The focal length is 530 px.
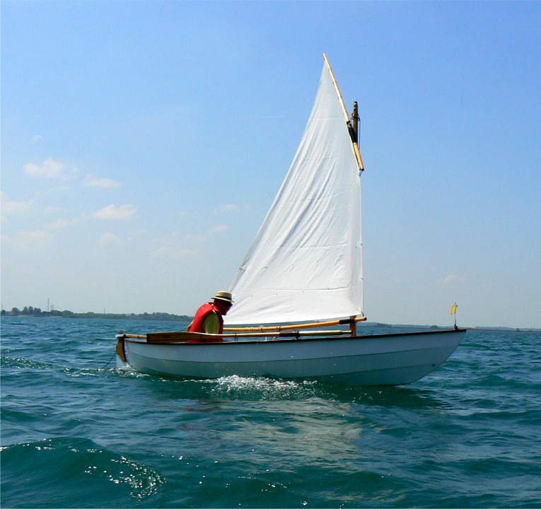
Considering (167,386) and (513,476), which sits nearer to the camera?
(513,476)

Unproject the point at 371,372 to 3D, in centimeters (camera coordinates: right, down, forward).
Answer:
(231, 269, 1209)

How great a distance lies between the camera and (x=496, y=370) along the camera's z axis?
18703 millimetres

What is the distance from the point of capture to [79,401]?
10672mm

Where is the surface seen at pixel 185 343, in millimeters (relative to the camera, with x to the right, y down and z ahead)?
(-2103, 2217, 13133)

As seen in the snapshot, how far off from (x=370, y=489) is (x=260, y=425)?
9.84ft

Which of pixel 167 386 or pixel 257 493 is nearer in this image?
pixel 257 493

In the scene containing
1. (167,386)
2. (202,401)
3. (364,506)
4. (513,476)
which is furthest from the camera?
(167,386)

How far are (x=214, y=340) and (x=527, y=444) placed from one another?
747 cm

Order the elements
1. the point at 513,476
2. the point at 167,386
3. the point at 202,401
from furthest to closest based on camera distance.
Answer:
the point at 167,386, the point at 202,401, the point at 513,476

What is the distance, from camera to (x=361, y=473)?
6395mm

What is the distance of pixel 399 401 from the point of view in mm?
11250

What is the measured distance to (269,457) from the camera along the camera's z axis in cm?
688

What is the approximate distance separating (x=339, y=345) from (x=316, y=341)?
531 millimetres

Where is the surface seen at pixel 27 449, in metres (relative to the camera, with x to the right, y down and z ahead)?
(-3.18, 2.55, 6.95)

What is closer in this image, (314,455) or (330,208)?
(314,455)

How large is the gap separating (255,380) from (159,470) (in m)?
6.22

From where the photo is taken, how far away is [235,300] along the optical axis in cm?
1434

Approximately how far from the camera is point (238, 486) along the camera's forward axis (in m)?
5.88

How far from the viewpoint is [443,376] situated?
16.8m

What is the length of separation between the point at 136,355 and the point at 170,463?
882 centimetres

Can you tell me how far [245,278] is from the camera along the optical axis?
14.2 m

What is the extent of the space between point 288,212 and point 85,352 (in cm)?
1238
